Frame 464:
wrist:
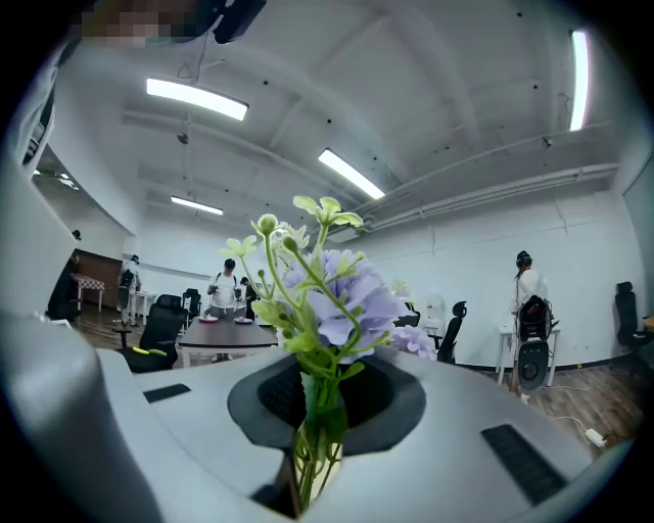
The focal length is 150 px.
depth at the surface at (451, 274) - 2.54 meters.
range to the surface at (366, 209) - 3.78 meters.
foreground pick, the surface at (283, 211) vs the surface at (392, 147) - The surface at (392, 147).
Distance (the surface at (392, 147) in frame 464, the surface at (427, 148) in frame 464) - 0.69 meters.
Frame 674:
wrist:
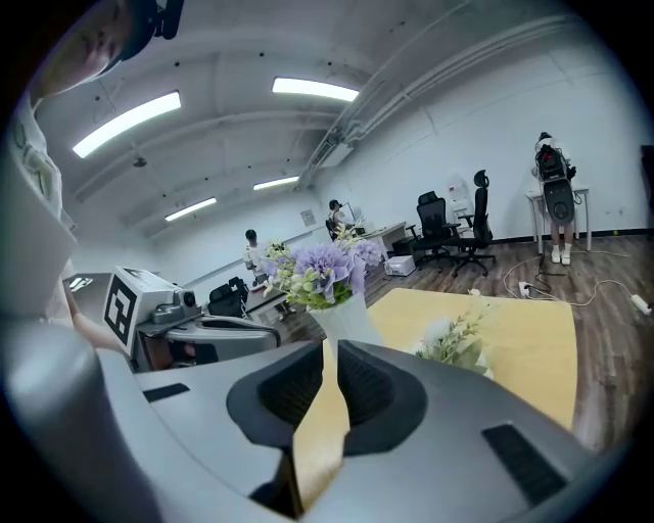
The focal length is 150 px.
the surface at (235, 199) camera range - 4.37 meters.
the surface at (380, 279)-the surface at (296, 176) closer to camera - The surface at (380, 279).
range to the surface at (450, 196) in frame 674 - 2.25 meters.
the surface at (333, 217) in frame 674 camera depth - 3.39 meters.
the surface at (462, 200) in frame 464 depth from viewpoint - 2.14 meters.
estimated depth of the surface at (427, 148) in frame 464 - 2.25 meters.
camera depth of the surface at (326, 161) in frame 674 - 3.80 meters.
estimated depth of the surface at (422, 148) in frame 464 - 2.28 meters.
